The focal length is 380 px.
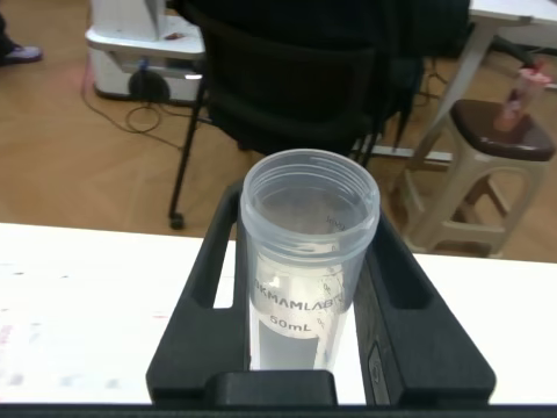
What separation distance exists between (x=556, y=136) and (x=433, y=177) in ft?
3.642

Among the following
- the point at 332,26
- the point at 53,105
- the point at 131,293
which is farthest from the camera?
the point at 53,105

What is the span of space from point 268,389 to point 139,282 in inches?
12.96

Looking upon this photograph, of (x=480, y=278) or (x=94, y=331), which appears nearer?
(x=94, y=331)

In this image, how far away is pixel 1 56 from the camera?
6.049 ft

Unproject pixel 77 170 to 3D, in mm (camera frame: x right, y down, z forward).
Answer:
(-797, -154, 1446)

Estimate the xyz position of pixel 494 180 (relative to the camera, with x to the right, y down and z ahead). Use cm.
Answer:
(103.6, -13.6, 182.8)

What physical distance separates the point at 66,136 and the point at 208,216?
29.94 inches

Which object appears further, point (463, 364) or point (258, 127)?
point (258, 127)

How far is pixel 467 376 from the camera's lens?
70 mm

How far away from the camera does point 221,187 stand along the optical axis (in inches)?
59.36

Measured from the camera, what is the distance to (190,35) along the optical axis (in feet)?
5.879

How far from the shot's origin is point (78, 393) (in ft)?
0.949

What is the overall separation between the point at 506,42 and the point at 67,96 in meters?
2.888

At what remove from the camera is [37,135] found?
1.552 metres

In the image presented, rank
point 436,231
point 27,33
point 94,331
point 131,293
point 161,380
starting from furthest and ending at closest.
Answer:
point 27,33, point 436,231, point 131,293, point 94,331, point 161,380

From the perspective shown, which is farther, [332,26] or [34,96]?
[34,96]

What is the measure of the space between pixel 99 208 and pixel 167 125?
573 millimetres

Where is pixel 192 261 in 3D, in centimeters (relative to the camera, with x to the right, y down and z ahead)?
(-9.1, 5.6, 39.3)

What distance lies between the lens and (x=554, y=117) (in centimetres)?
239.3

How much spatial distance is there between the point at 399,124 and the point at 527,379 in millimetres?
901

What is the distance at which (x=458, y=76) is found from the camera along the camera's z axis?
1.520 m

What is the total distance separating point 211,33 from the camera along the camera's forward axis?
2.764 ft
